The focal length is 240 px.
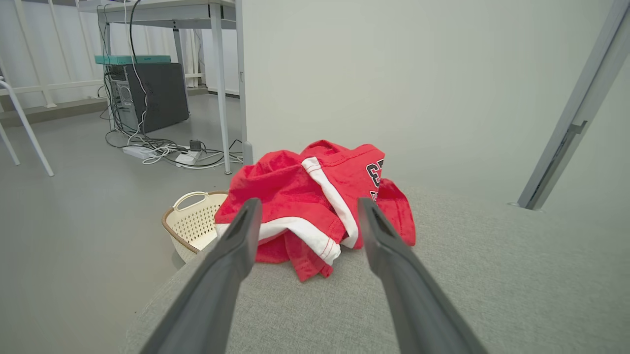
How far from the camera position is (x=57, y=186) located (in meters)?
1.190

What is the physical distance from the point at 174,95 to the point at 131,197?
932 mm

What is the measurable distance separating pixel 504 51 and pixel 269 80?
70.3cm

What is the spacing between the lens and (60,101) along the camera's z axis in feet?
6.128

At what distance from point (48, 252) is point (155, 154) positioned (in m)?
0.845

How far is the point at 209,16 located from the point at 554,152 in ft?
4.612

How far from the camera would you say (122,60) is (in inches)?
53.41

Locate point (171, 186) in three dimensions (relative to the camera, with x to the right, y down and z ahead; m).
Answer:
(-0.759, -0.009, 1.255)

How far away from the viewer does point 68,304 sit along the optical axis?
66.3 cm

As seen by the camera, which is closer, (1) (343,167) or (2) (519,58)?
(1) (343,167)

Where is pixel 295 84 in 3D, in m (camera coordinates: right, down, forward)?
(-0.073, -0.364, 0.843)

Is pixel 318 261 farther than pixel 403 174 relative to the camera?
No

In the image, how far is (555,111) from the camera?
0.604 meters

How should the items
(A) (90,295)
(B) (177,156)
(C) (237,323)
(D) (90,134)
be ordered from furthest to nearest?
1. (D) (90,134)
2. (B) (177,156)
3. (A) (90,295)
4. (C) (237,323)

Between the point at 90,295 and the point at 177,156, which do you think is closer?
the point at 90,295

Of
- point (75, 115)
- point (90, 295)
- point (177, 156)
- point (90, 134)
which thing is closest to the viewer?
point (90, 295)

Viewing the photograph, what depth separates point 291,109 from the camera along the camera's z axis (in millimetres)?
887

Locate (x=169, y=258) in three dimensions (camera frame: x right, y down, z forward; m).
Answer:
(-0.513, 0.248, 0.837)

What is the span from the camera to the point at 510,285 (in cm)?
26.0

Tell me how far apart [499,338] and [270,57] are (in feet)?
3.013

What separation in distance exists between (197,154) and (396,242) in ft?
5.483

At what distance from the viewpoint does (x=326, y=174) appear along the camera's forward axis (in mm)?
294

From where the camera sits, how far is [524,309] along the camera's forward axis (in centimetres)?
23.4
